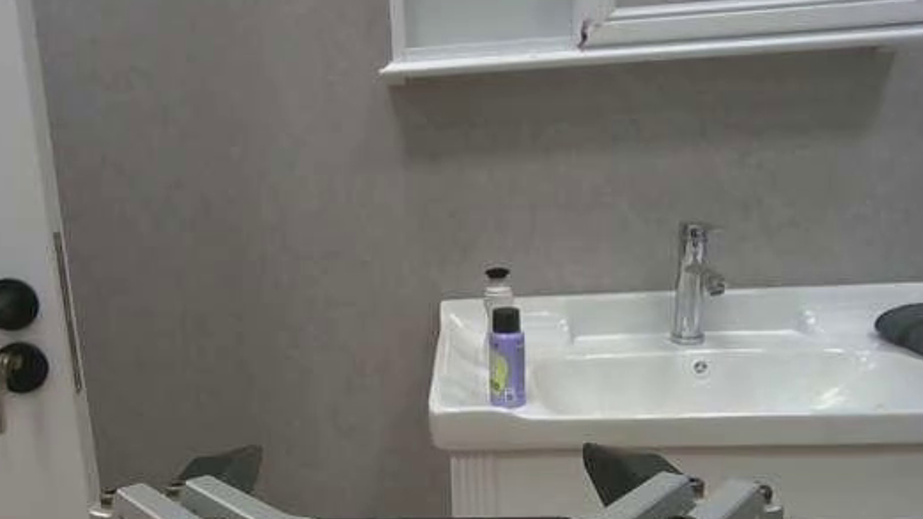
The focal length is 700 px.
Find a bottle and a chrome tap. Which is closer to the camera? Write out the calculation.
Bottle: at (509, 342), depth ≈ 84.9 cm
Chrome tap: at (697, 280), depth ≈ 107.3 cm
Compare the depths: 84.9 < 107.3
Closer to the camera: bottle
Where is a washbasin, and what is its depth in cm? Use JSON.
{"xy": [792, 367], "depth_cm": 104.5}
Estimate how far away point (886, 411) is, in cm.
70.3
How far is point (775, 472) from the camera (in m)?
0.729
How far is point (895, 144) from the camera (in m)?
1.094
